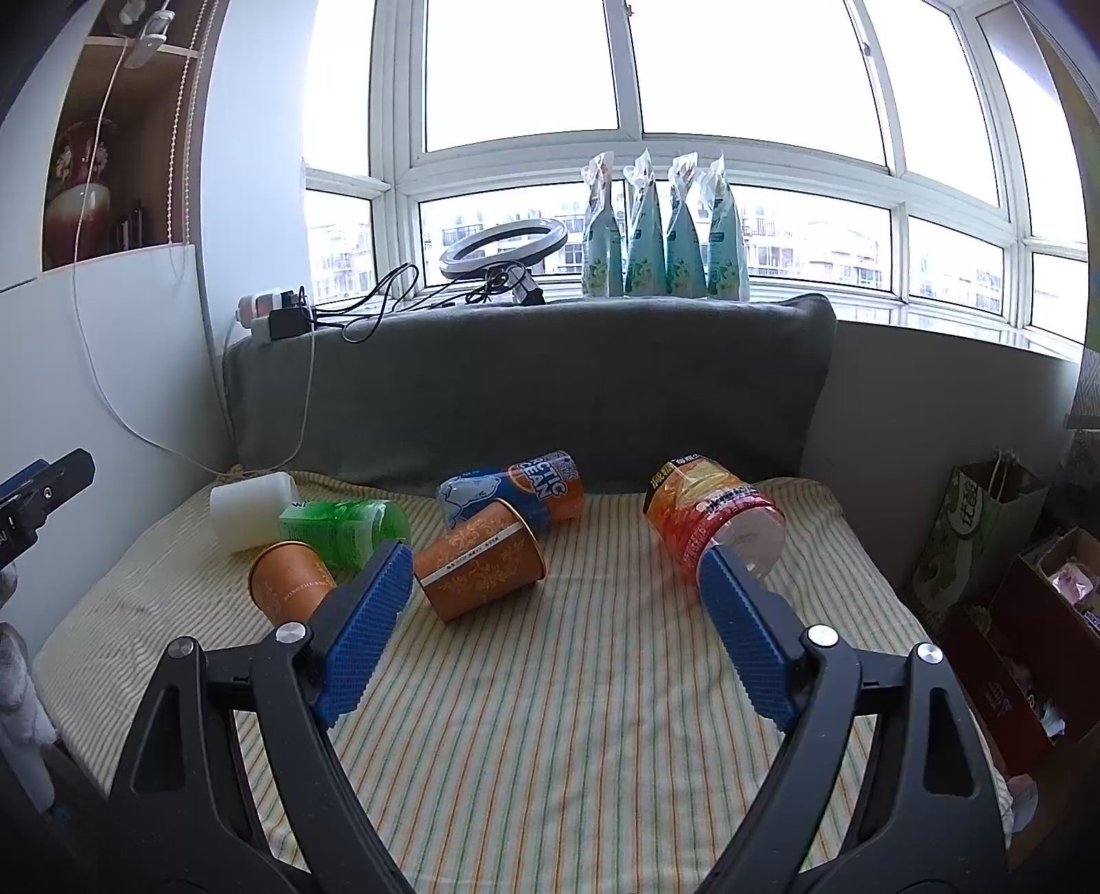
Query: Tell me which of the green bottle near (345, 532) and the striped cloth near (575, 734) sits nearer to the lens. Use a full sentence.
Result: In the depth comparison of the green bottle near (345, 532) and the striped cloth near (575, 734), the closer one is the striped cloth.
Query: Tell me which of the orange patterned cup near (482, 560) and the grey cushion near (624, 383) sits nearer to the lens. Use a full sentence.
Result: In the depth comparison of the orange patterned cup near (482, 560) and the grey cushion near (624, 383), the closer one is the orange patterned cup.
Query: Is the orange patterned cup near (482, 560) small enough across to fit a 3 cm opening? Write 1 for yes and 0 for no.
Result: 0
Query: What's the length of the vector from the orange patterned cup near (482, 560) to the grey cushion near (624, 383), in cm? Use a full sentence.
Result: The 3D distance between the orange patterned cup near (482, 560) and the grey cushion near (624, 383) comes to 25.0 cm.
